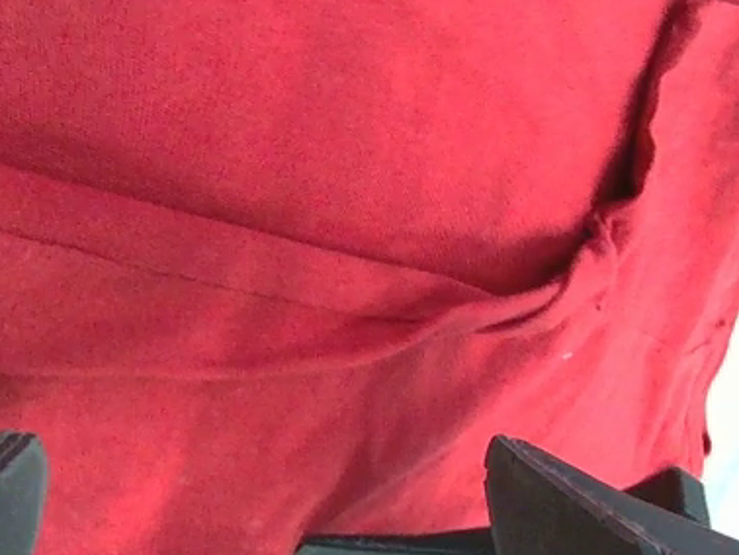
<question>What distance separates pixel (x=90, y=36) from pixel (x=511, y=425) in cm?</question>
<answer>23.2 cm</answer>
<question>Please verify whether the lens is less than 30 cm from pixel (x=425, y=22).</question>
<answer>yes</answer>
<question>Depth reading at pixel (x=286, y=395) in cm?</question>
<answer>21.0 cm</answer>
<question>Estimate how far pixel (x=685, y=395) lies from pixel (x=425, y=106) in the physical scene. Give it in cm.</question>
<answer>31.4 cm</answer>
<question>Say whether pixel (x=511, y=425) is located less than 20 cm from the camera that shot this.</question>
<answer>no</answer>
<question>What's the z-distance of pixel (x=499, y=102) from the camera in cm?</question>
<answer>23.8 cm</answer>
